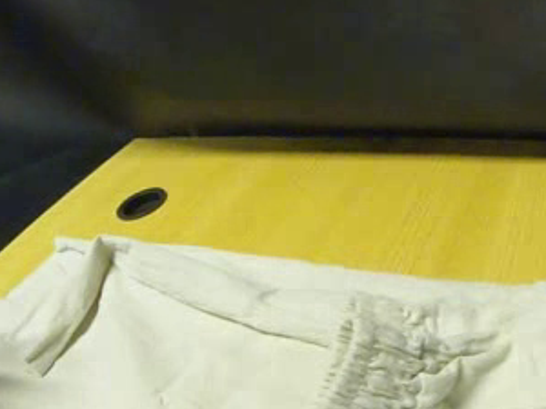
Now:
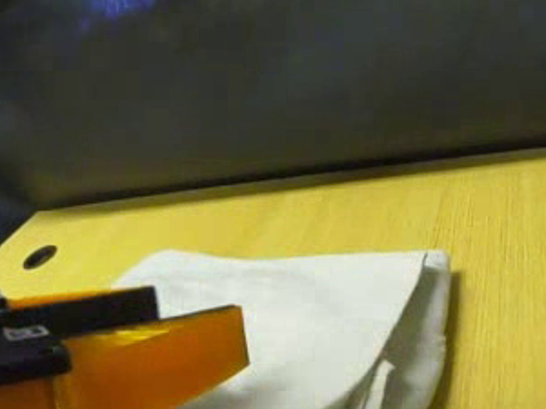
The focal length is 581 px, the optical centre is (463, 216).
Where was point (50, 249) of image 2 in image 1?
[158, 194]
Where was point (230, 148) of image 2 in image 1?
[449, 92]
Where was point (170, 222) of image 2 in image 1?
[338, 179]
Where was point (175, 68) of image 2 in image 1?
out of view
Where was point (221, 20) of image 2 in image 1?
out of view
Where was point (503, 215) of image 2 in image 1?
out of view
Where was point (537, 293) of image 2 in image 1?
out of view
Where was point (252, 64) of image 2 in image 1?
out of view
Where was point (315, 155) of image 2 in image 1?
out of view
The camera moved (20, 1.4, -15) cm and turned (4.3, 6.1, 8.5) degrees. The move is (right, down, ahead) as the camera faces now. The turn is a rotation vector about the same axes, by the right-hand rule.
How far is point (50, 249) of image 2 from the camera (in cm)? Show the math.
Same point in image 1: (158, 194)
Lens distortion: too large to triangulate
Estimated depth: about 68.8 cm
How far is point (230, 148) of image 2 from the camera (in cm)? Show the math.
Same point in image 1: (449, 92)
Lens distortion: too large to triangulate
Estimated depth: about 66.3 cm
